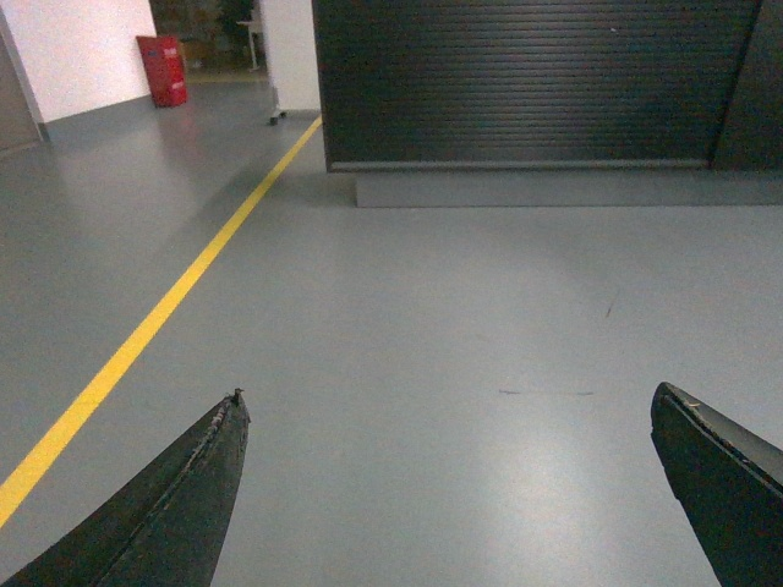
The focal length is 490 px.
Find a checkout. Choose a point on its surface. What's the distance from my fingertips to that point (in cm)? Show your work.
Where the fingertips would meet: at (446, 415), depth ≈ 10.0 cm
Checkout: at (526, 80), depth ≈ 151.5 cm
Forward = object depth − fingertip depth = 151.5 − 10.0 = 141.5 cm
Right of the fingertips ≈ 36.9 cm
Down from the fingertips ≈ -71.5 cm
Distance = √(forward² + right² + down²) = √(141.5² + 36.9² + (-71.5)²) = 162.8 cm
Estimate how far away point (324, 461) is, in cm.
81.4
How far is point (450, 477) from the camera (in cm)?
77.3
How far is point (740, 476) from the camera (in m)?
0.075
